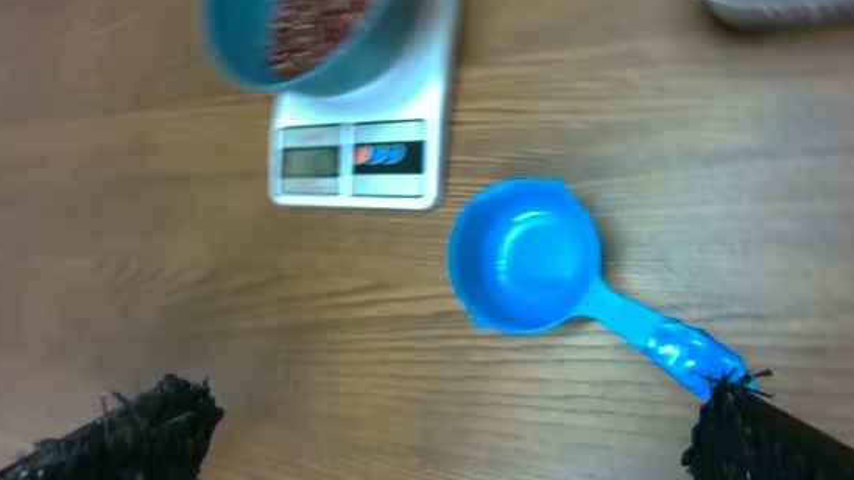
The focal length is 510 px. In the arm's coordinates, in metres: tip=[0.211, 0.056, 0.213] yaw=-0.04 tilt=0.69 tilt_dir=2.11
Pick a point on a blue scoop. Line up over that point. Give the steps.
Blue scoop: at (529, 281)
Going straight down, the gripper lands at: (606, 332)
Gap right in the image ≈ -0.053 m
Gap up in the image ≈ 0.027 m
Image right, in the arm's axes = (cos(yaw), sin(yaw)) = (cos(-0.04), sin(-0.04)) = (0.999, -0.040)
Image up, in the arm's axes = (-sin(yaw), cos(yaw)) = (0.040, 0.999)
Move = gap right × image right + gap up × image up = -0.053 × (0.999, -0.040) + 0.027 × (0.040, 0.999) = (-0.052, 0.029) m
Goal = tip + move = (0.211, 0.056) + (-0.052, 0.029) = (0.159, 0.085) m
Distance to move = √((-0.052)² + 0.029²) = 0.060 m
Already lined up (within 0.02 m)? 0.060 ≥ 0.02, so no
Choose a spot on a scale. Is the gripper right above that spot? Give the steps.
Scale: at (359, 139)
Going straight down, the gripper lands at: (606, 332)
Gap right in the image ≈ -0.180 m
Gap up in the image ≈ 0.133 m
Image right, in the arm's axes = (cos(yaw), sin(yaw)) = (cos(-0.04), sin(-0.04)) = (0.999, -0.040)
Image up, in the arm's axes = (-sin(yaw), cos(yaw)) = (0.040, 0.999)
Move = gap right × image right + gap up × image up = -0.180 × (0.999, -0.040) + 0.133 × (0.040, 0.999) = (-0.174, 0.140) m
Goal = tip + move = (0.211, 0.056) + (-0.174, 0.140) = (0.037, 0.196) m
Distance to move = √((-0.174)² + 0.140²) = 0.223 m
Lined up (within 0.02 m)? 0.223 ≥ 0.02, so no
